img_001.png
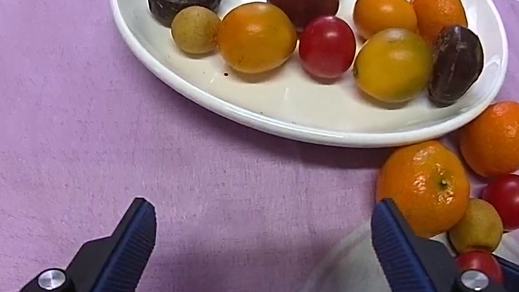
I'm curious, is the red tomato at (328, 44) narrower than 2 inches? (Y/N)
Y
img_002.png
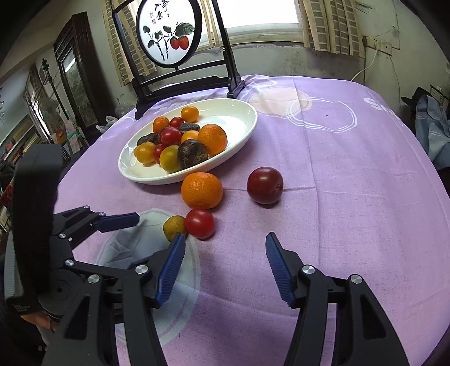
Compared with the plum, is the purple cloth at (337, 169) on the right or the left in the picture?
right
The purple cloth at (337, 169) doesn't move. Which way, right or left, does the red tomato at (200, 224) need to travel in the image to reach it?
right
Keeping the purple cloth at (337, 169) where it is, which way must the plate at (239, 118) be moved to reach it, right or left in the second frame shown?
right
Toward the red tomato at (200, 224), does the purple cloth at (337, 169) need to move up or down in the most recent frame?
down
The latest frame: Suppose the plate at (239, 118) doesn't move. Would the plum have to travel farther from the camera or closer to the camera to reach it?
farther
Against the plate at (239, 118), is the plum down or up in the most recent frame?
down
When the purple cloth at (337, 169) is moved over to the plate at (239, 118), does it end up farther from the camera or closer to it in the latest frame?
farther
